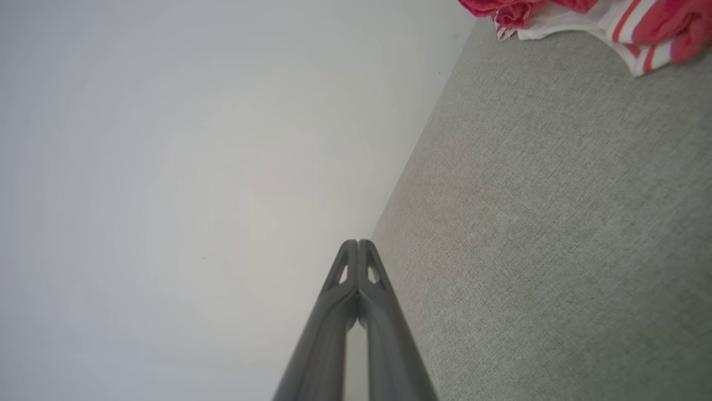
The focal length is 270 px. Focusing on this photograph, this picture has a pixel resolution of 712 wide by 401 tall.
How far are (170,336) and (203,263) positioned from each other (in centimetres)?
25.5

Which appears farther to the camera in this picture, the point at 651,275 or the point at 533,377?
the point at 533,377

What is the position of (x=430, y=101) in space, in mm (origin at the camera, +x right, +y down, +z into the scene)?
(152, -200, 545)

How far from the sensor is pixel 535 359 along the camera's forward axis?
0.474 feet

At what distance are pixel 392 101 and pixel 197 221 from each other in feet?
1.559

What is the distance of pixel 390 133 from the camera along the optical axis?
1.858 feet

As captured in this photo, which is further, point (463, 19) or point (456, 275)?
point (463, 19)

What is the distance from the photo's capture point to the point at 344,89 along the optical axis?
1.710 feet

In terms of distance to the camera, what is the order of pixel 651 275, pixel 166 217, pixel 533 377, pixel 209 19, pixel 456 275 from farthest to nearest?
pixel 166 217 → pixel 209 19 → pixel 456 275 → pixel 533 377 → pixel 651 275

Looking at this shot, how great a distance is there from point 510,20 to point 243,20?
42.4cm

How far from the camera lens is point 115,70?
0.441m

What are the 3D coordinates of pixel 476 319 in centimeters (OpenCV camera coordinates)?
(8.4, 8.1, 18.9)

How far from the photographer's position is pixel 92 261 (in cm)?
57.3

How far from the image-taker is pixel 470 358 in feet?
0.611

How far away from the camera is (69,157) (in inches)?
18.68

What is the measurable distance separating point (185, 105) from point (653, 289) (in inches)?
23.86

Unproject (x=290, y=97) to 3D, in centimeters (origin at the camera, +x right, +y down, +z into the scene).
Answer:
(-12.1, -19.6, 51.2)

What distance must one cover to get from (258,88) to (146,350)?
725 millimetres

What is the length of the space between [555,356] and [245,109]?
0.542m

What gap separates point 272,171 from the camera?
1.823 ft

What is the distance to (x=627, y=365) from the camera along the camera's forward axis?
0.108 metres

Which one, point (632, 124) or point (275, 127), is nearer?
point (632, 124)

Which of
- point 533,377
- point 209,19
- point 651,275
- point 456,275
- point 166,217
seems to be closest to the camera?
point 651,275
